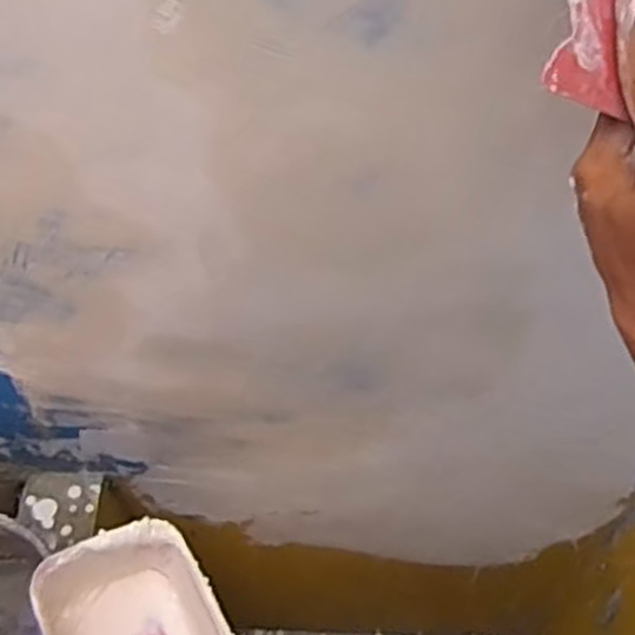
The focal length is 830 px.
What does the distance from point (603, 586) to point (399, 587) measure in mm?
558

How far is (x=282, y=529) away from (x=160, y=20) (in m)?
0.797

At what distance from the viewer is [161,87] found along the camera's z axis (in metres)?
0.479

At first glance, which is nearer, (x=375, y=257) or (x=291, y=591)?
(x=375, y=257)

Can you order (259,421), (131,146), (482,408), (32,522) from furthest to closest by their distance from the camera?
(32,522) → (259,421) → (482,408) → (131,146)

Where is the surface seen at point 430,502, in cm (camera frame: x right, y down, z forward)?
(14.2, 23.3, 103.5)

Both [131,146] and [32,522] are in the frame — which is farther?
[32,522]

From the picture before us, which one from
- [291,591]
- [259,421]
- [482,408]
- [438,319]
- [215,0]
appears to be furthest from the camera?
[291,591]

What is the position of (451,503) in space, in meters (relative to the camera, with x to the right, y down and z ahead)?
(0.168, 0.234, 1.035)

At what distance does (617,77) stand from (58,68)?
11.84 inches

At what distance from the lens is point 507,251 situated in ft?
1.939

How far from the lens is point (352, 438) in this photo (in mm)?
874

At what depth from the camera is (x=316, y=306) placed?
2.223 ft

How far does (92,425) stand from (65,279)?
0.860 feet

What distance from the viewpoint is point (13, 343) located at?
71.8cm

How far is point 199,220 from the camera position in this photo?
0.587 m

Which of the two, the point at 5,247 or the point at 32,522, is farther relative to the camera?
the point at 32,522

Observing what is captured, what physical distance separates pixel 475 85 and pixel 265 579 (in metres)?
1.304

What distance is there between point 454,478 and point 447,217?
0.490m

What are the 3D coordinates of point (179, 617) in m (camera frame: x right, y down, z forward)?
(-0.104, 0.227, 0.610)

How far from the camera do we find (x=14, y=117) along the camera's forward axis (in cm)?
50.8

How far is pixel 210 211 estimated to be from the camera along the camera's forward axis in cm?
58.1

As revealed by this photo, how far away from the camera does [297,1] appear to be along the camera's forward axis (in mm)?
429
